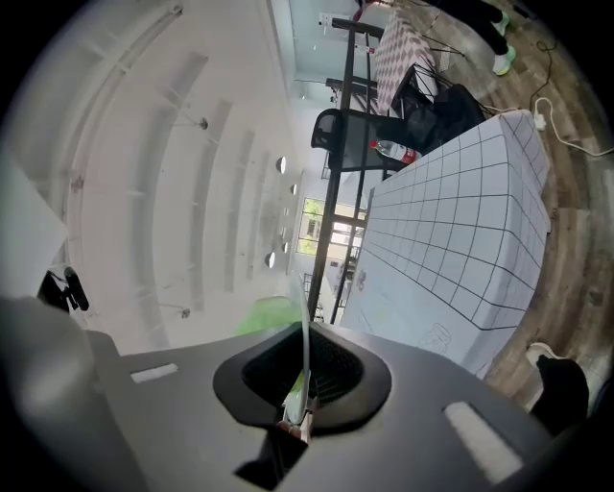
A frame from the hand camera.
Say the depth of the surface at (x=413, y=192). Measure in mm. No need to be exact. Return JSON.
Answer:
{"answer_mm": 435}
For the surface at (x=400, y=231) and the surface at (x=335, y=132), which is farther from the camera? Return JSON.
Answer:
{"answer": "surface at (x=335, y=132)"}
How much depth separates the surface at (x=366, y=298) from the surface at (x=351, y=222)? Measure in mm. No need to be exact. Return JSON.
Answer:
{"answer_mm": 332}
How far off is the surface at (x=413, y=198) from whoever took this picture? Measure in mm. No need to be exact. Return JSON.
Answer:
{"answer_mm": 435}
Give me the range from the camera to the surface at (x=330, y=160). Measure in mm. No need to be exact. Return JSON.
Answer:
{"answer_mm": 795}
